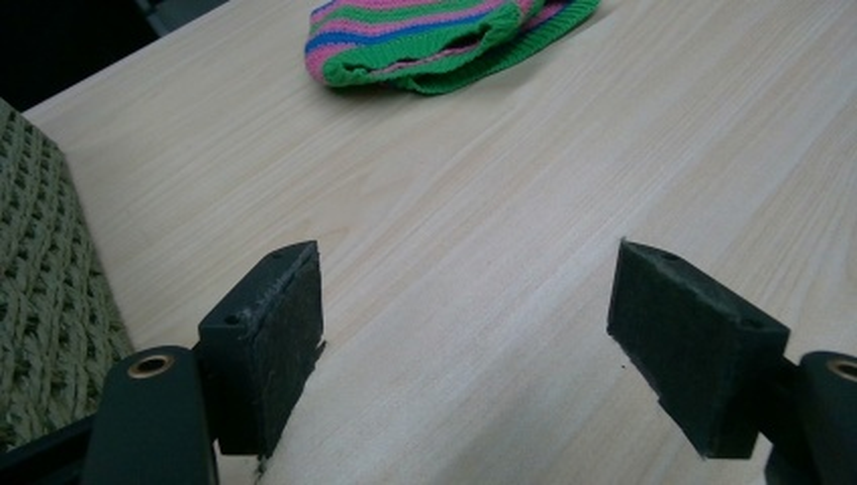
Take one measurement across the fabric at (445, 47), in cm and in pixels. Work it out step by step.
Real size ≈ 15.3 cm
Edge pixels: (306, 47), (544, 47)
Apparent size = 544 − 306 = 238 px
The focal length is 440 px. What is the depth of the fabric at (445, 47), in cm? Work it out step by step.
Distance = focal length × real size / apparent size = 440 × 15.3 / 238 = 28.3 cm
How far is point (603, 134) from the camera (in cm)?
21.3
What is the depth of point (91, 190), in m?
0.287
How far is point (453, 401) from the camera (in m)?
0.152
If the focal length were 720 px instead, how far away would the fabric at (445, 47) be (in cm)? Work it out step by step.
Distance = focal length × real size / apparent size = 720 × 15.3 / 238 = 46.3 cm
